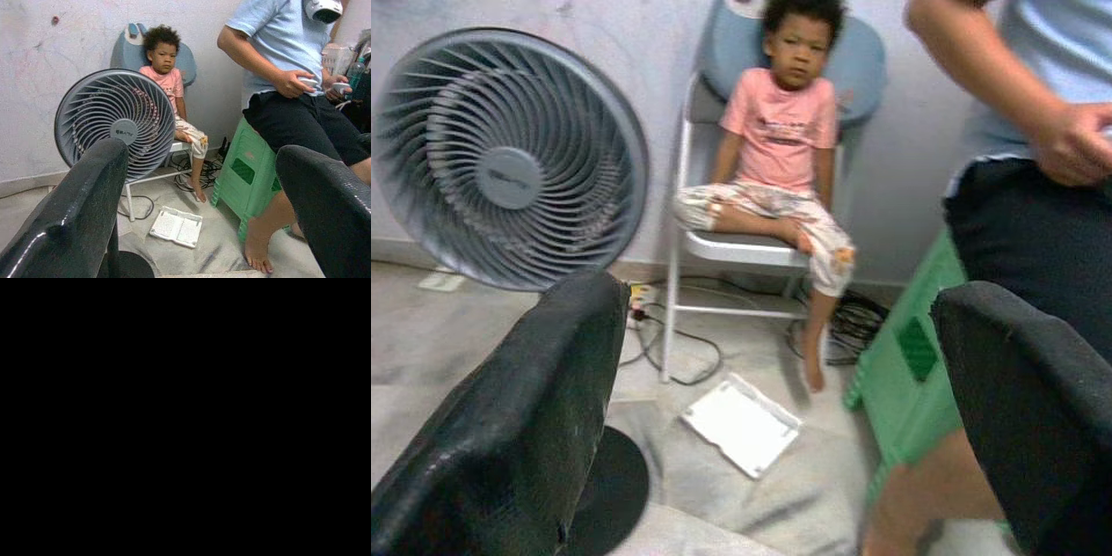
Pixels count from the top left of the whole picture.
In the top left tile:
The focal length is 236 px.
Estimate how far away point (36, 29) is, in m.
1.017
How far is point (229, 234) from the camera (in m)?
1.173
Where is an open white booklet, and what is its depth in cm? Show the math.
Position in the image: (176, 226)
Edge pixels: (155, 219), (199, 233)
Apparent size = √((199 − 155)² + (233 − 219)²) = 46 px
True size ≈ 22.4 cm
Depth = focal length × true size ÷ apparent size = 236 × 22.4 ÷ 46 = 114.9 cm
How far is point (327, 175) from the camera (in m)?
0.071
